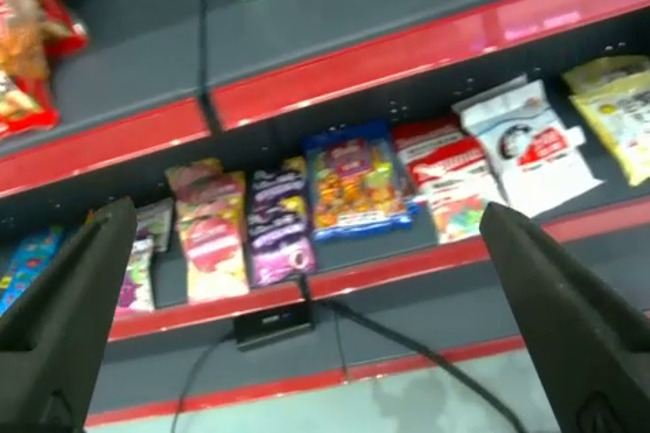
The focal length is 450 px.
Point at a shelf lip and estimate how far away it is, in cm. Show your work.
Location: (556, 8)
Edges: (455, 15), (468, 57)
Size in the image = √((468 - 455)² + (57 - 15)²) = 44 px
Physical size ≈ 3.7 cm
Distance = focal length · physical size / size in the image = 450 · 3.7 / 44 = 37.8 cm
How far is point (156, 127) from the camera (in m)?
0.450
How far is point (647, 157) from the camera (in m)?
0.689
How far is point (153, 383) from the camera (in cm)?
115.4
